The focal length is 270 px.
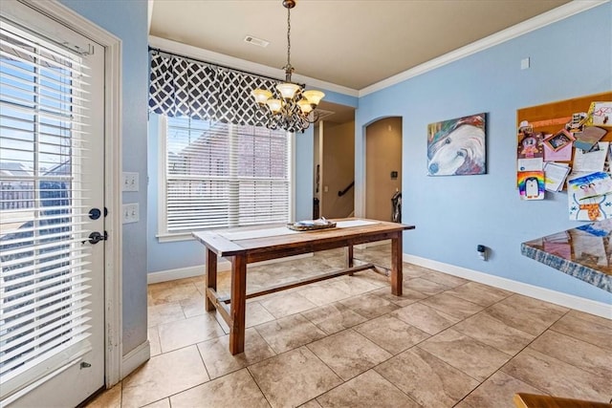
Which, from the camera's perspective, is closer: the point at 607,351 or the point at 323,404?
the point at 323,404

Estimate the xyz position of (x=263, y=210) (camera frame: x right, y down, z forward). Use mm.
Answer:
(-673, 106, 4324)

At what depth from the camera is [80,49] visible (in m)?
1.46

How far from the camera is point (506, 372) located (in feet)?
5.90

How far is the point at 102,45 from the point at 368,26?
8.61ft

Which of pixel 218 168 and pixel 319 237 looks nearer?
pixel 319 237

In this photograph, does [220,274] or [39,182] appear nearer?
[39,182]

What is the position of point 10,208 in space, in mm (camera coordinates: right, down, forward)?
(-1290, 21, 1191)

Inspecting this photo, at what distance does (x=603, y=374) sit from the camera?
70.3 inches

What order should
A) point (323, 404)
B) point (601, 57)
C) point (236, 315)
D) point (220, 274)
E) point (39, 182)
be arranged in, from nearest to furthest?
point (39, 182), point (323, 404), point (236, 315), point (601, 57), point (220, 274)

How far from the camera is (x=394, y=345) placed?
2104mm

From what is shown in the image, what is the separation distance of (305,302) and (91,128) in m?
2.35

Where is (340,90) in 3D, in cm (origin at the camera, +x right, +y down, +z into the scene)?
(63, -206, 494)

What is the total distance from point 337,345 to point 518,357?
1287 millimetres

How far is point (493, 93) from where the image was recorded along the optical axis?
10.8ft

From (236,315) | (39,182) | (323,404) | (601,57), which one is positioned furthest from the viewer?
(601,57)

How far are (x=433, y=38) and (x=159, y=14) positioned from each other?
10.2 feet

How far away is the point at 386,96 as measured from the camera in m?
4.67

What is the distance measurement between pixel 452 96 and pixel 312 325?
3.47m

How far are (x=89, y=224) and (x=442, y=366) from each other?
7.80ft

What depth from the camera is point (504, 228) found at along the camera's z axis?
3.24 meters

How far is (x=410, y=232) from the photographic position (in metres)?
4.37

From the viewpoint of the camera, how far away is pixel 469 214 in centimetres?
359
